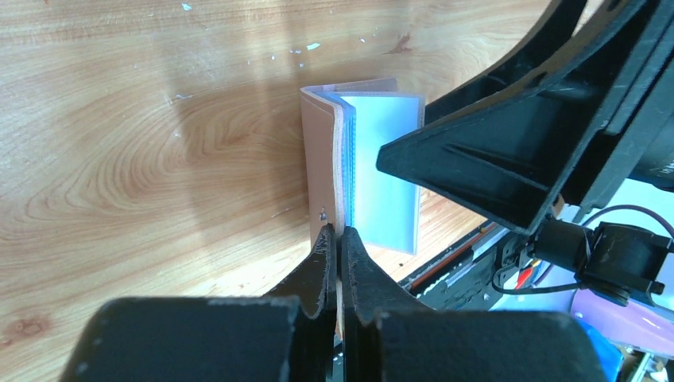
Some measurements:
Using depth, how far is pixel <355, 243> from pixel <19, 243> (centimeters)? ~14 cm
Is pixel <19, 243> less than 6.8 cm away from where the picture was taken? no
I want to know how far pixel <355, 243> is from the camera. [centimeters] ~12 cm
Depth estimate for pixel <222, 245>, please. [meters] ~0.20 m
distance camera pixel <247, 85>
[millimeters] ~183 mm
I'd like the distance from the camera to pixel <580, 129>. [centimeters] ~13 cm
